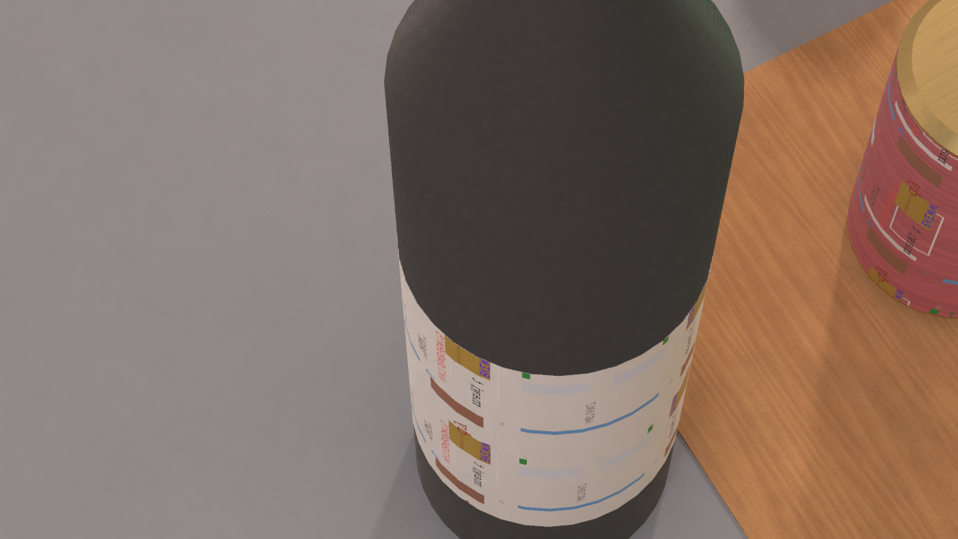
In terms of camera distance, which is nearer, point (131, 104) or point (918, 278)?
point (918, 278)

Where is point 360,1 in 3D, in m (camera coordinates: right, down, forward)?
(-0.046, -0.104, 0.795)

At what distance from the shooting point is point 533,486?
622 millimetres

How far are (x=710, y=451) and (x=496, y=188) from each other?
0.255m

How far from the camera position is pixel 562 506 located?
63.7 cm

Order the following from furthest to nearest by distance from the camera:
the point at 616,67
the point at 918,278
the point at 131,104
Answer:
the point at 131,104
the point at 918,278
the point at 616,67

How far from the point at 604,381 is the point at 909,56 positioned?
0.169 m

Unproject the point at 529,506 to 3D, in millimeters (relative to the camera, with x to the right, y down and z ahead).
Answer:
(16, 74, 637)

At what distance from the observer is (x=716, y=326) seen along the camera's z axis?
28.68 inches

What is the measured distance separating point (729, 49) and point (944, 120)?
16.5 centimetres

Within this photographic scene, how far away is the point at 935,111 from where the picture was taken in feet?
2.100

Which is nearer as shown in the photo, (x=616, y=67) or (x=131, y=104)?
(x=616, y=67)

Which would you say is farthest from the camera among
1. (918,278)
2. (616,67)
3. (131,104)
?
(131,104)

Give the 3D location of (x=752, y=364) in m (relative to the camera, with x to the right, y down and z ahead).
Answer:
(0.096, 0.034, 0.721)

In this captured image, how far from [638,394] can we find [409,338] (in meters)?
0.071

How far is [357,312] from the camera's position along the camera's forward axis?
733 millimetres

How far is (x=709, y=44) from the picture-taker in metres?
0.483

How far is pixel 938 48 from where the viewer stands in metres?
0.651

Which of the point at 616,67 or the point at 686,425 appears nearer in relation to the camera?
the point at 616,67

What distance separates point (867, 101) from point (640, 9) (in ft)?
1.102

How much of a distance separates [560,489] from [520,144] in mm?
183

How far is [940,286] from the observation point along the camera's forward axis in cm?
70.6

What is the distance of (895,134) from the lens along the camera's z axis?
2.175 feet
